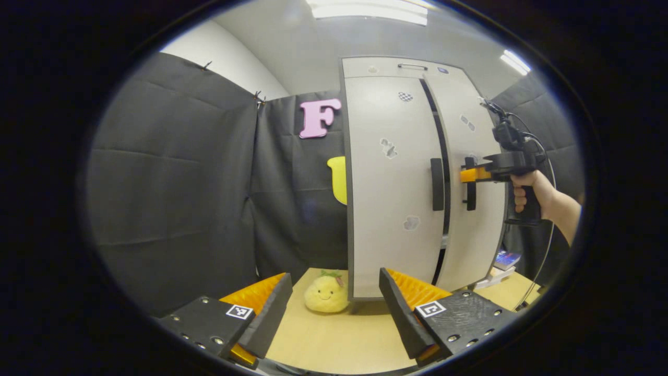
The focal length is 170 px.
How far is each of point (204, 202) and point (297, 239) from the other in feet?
2.023

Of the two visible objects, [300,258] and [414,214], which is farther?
[300,258]

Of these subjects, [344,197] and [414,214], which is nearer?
[414,214]

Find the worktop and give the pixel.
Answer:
(334, 334)

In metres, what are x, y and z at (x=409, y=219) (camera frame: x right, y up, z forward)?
(0.213, -0.090, 0.421)

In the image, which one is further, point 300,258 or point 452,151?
point 300,258

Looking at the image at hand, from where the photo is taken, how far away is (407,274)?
0.430m

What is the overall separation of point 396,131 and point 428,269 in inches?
19.53

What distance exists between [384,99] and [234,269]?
112.1cm

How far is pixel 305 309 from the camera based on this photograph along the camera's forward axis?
539mm

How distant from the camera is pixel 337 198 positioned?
0.935m

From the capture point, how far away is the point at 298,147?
1025mm

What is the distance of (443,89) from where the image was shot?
361 millimetres

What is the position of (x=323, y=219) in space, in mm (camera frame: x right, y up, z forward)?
(-54, -194, 978)

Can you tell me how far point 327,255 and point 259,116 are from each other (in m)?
1.222

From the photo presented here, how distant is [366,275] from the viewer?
456mm

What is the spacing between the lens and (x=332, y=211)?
3.173ft

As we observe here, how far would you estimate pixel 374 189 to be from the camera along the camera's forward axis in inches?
17.20
